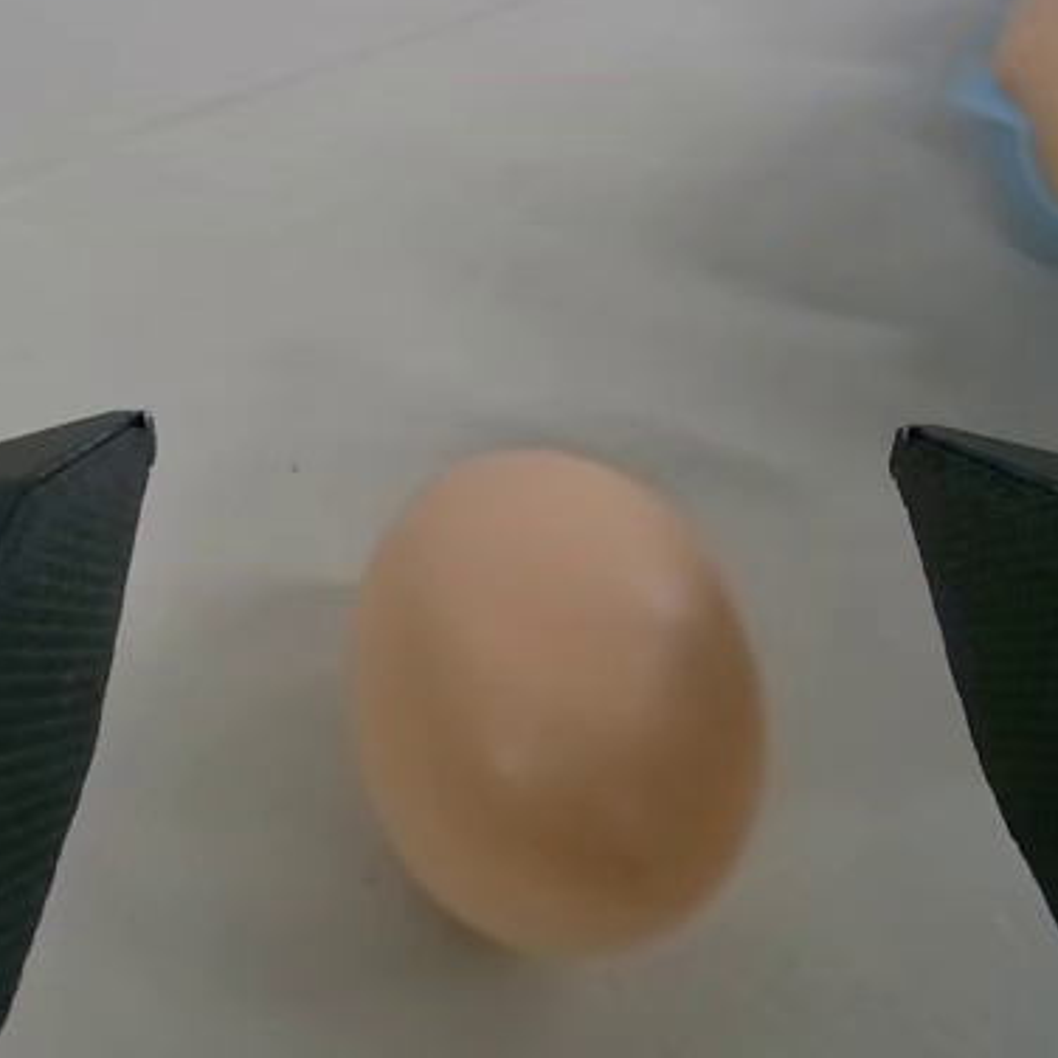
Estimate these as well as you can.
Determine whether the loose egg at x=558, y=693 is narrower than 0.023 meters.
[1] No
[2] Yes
1
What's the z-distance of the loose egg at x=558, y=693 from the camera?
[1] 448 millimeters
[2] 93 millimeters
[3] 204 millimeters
2
